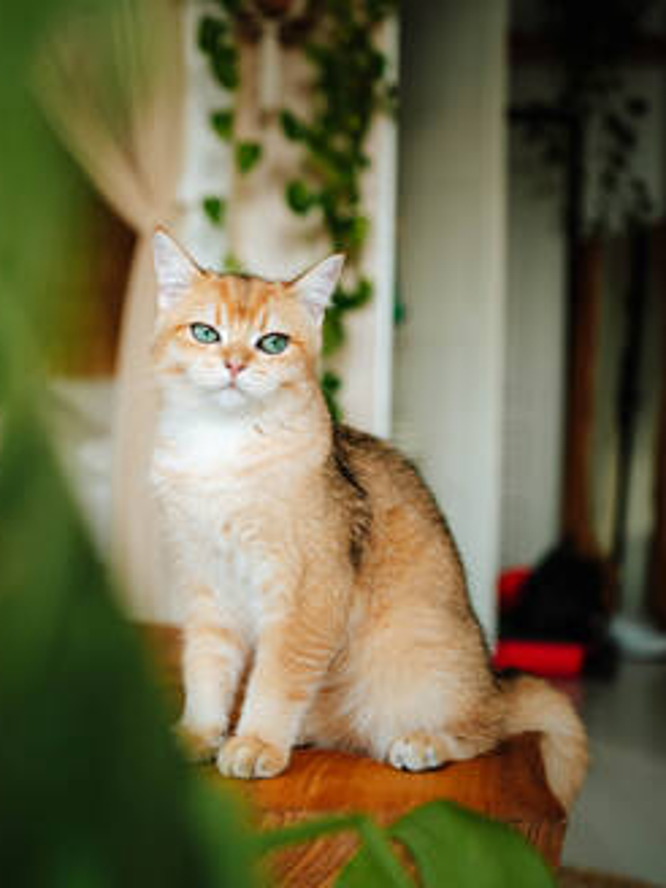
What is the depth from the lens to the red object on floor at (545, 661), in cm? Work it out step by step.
Edges: (492, 656), (585, 662)
Real size across the view ≈ 36.3 cm
Size in pixels = √((585 - 492)² + (662 - 656)²) = 93 px
Focal length ≈ 940 px
Depth = focal length × real size / size in pixels = 940 × 36.3 / 93 = 366.9 cm
